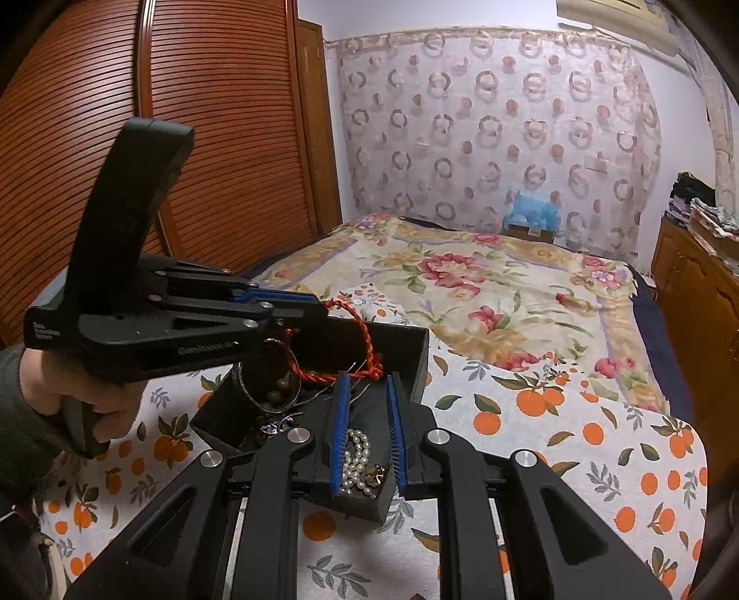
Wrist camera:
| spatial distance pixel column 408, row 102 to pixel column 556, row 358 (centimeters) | 187.0 |
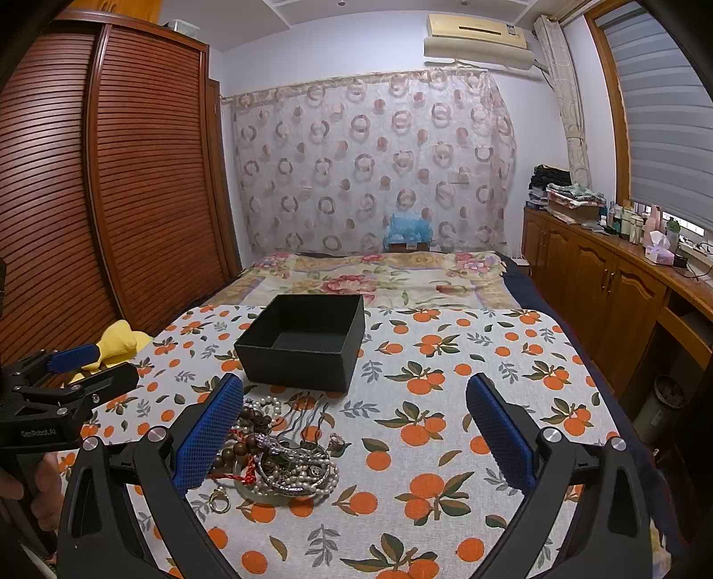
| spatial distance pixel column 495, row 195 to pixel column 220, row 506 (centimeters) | 227.9 |
